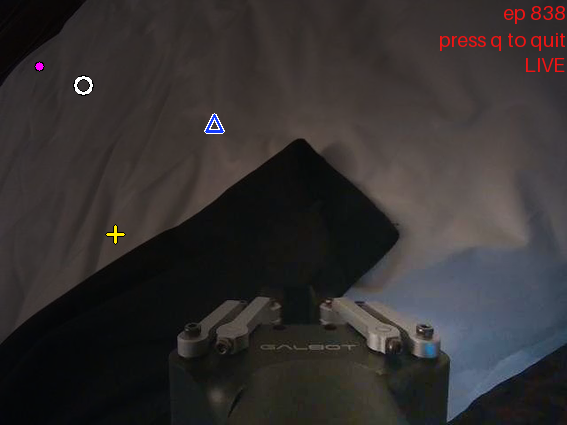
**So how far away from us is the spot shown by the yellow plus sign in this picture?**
43.5 cm

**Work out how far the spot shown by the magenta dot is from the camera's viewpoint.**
112.2 cm

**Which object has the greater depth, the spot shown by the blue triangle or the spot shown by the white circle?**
the spot shown by the white circle

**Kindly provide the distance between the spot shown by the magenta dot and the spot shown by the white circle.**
52.8 cm

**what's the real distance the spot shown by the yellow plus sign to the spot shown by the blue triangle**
18.8 cm

